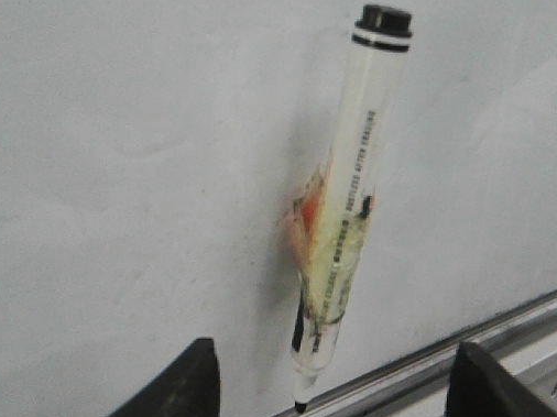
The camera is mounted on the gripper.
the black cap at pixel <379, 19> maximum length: 1.2 centimeters
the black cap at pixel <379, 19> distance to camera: 13.1 centimeters
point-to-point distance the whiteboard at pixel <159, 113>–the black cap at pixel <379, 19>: 6.0 centimeters
